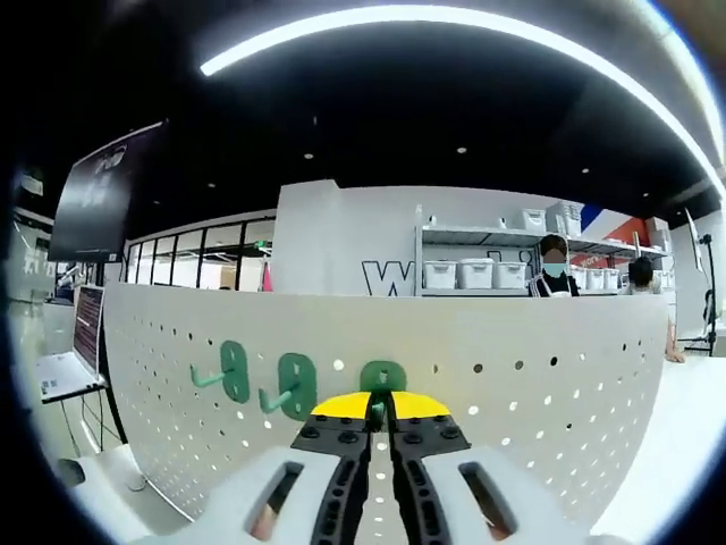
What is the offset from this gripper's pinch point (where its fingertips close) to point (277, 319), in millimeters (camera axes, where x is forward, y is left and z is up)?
(6, 71, 31)

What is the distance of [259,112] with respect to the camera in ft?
5.674

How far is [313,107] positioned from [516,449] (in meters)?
2.471

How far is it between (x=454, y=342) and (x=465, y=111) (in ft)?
7.583

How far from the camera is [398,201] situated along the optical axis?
107.90 inches

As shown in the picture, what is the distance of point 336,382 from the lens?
12.5 cm

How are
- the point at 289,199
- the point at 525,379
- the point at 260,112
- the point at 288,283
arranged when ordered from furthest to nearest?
the point at 289,199
the point at 288,283
the point at 260,112
the point at 525,379

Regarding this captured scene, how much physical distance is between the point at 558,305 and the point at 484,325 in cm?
5.2

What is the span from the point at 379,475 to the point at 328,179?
3057 millimetres

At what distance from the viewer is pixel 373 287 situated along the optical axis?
264.4 cm

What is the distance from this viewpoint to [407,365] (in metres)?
0.122

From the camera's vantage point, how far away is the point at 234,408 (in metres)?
0.133

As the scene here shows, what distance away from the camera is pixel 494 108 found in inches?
60.73

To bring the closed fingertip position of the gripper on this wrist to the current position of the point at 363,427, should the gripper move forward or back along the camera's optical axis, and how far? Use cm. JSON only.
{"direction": "back", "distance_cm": 5.5}

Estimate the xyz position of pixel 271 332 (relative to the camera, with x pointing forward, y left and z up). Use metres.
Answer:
(0.134, 0.064, -0.032)

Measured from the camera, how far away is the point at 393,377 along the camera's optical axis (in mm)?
122

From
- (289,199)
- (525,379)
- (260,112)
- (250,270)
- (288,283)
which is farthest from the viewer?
(250,270)

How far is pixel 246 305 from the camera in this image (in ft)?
0.453

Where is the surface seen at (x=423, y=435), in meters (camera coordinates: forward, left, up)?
(0.070, -0.016, -0.055)

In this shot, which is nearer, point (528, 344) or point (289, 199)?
point (528, 344)

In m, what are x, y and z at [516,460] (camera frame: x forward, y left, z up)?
(0.104, -0.092, -0.119)

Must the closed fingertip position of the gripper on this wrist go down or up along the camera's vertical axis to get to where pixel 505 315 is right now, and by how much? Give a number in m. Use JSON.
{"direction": "up", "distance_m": 0.036}

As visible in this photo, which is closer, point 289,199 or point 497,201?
point 497,201

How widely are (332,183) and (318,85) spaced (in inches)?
53.32

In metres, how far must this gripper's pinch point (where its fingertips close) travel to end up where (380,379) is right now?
0.011

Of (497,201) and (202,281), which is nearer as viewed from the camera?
(497,201)

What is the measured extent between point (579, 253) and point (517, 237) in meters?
1.058
